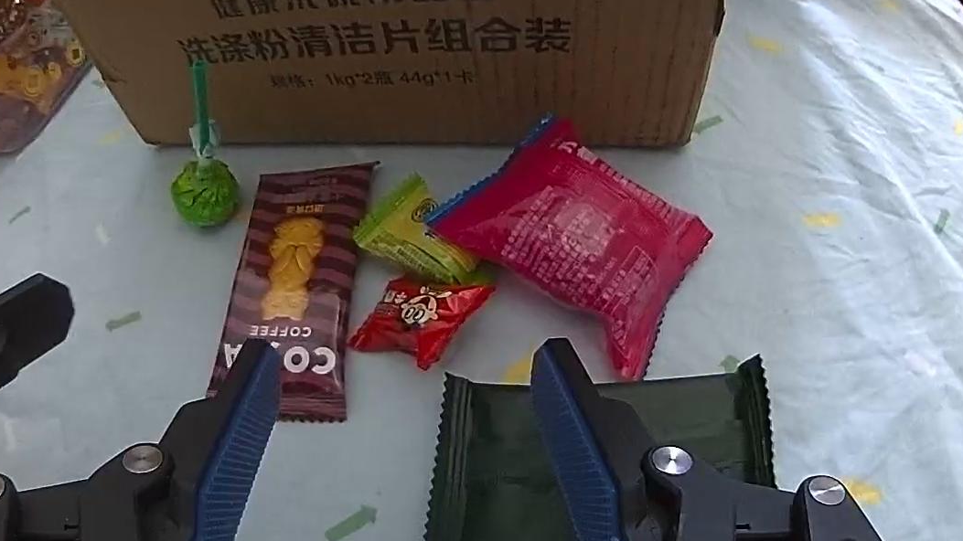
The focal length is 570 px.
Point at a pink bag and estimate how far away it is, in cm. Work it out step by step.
Position in the image: (572, 232)
Edge pixels: (539, 288), (623, 176)
Size in the image = √((623 - 539)² + (288 - 176)²) = 140 px
Physical size ≈ 3.9 cm
Depth = focal length · physical size / size in the image = 570 · 3.9 / 140 = 15.9 cm
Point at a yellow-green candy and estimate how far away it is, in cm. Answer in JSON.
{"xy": [412, 228], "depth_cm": 17.4}
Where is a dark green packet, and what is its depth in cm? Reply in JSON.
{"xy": [508, 478], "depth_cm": 12.8}
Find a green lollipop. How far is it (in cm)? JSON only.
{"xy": [205, 196], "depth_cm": 19.5}
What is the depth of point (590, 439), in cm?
8.3
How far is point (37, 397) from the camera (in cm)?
17.2
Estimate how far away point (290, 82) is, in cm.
19.5
